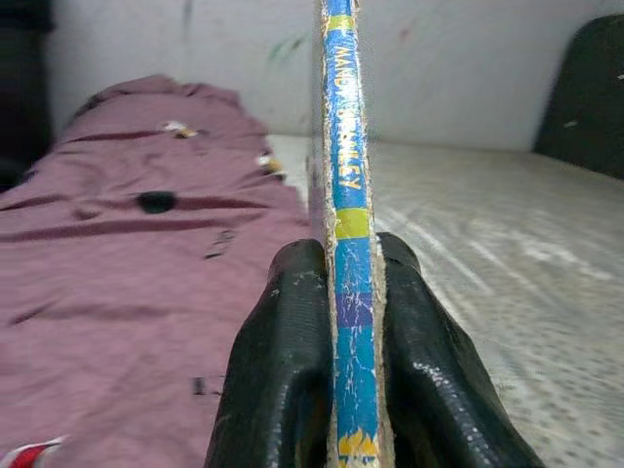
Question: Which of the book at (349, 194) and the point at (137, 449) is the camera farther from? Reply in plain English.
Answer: Farther: the point at (137, 449)

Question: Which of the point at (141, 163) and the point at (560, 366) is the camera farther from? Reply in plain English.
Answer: Farther: the point at (141, 163)

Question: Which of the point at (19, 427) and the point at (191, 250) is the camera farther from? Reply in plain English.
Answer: Farther: the point at (191, 250)

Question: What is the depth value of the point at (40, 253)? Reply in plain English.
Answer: I'd estimate 43.5 centimetres.

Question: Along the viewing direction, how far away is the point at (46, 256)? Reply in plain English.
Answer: 43.2 centimetres from the camera.

